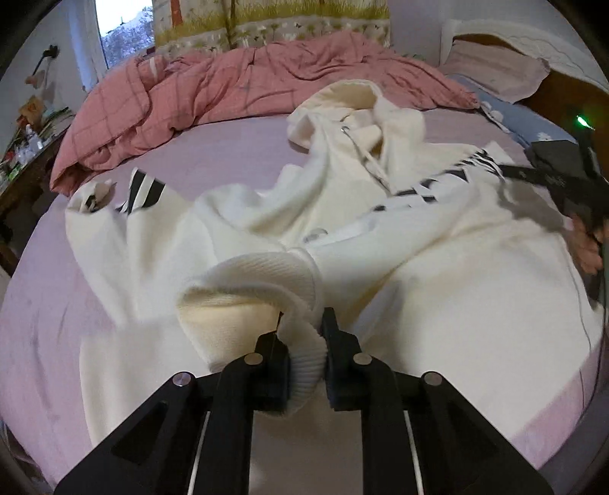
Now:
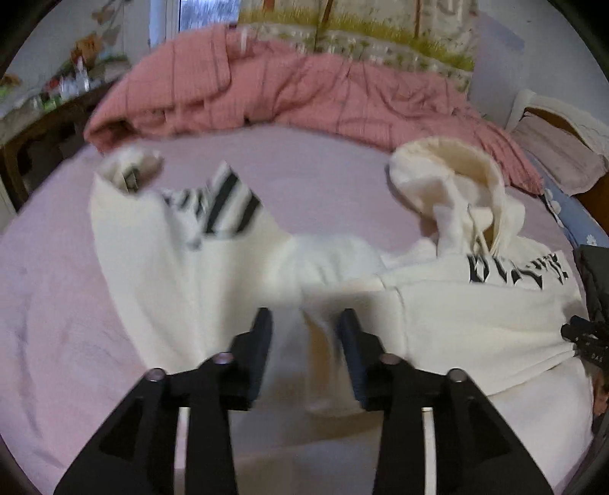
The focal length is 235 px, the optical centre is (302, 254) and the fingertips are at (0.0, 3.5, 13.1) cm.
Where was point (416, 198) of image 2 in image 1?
[303, 140]
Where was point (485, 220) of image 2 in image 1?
[370, 136]
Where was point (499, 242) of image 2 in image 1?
[390, 149]
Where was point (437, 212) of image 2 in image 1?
[311, 141]
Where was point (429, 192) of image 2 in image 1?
[306, 130]
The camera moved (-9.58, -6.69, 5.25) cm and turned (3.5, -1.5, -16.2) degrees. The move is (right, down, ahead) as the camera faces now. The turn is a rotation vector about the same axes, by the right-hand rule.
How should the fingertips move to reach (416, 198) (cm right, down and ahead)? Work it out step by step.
Same point in image 1: (303, 140)
Lens distortion: too large to triangulate
Estimated depth ≈ 27.9 cm
Right of the camera ≈ 15.1 cm
Down from the camera ≈ -7.4 cm
From the fingertips = (right, down, depth) - fingertips = (15.1, -7.4, 27.9) - (0.0, 3.5, 13.1) = (15.1, -10.9, 14.8) cm
Between the fingers? no
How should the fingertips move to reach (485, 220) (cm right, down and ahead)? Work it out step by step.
Same point in image 1: (370, 136)
Lens distortion: too large to triangulate
Estimated depth ≈ 22.0 cm
Right of the camera ≈ 22.3 cm
Down from the camera ≈ -4.2 cm
From the fingertips = (right, down, depth) - fingertips = (22.3, -4.2, 22.0) - (0.0, 3.5, 13.1) = (22.3, -7.7, 8.9) cm
Between the fingers? no
